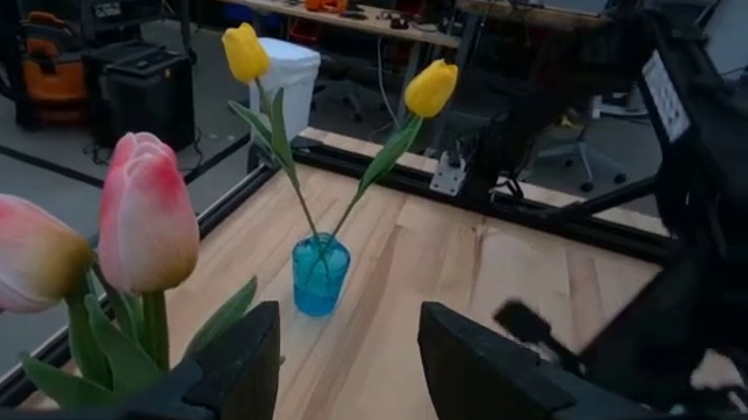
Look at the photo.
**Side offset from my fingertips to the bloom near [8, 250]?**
Roughly 11.0 centimetres left.

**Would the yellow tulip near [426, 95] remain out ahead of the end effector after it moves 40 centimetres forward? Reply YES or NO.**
NO.

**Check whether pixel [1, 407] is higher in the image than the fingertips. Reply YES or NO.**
NO.

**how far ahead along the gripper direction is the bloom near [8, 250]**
Close to 3.7 centimetres.

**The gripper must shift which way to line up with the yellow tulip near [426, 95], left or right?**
Right, no doubt.

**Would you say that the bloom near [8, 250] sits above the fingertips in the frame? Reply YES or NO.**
YES.

